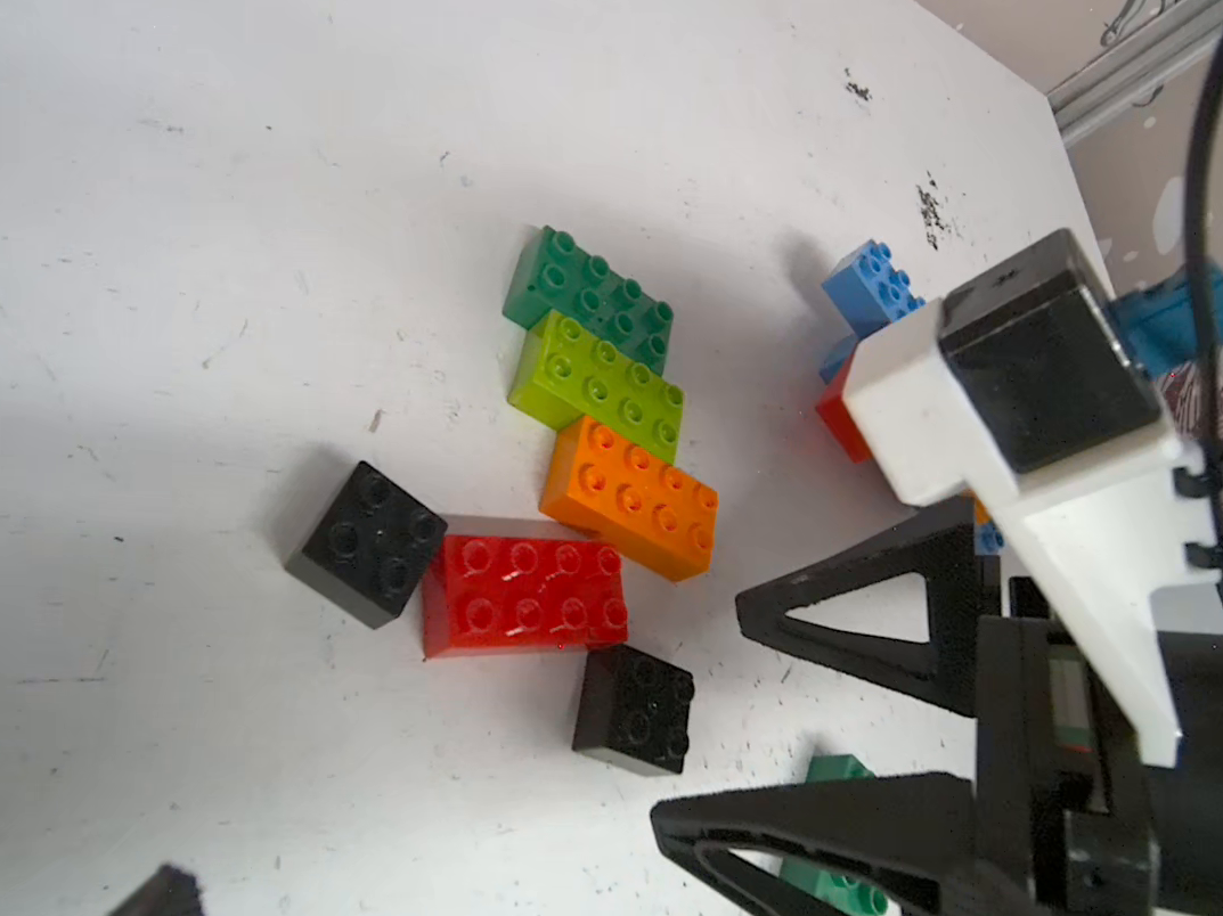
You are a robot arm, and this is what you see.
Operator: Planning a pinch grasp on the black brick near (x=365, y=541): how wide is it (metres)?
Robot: 0.031 metres
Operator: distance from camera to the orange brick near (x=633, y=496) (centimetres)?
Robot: 26.7 centimetres
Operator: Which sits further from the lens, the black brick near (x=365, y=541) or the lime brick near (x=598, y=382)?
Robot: The lime brick
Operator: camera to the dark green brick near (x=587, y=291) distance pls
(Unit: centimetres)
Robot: 28.3 centimetres
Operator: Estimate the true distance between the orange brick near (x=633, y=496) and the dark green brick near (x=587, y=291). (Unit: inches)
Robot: 2.9 inches
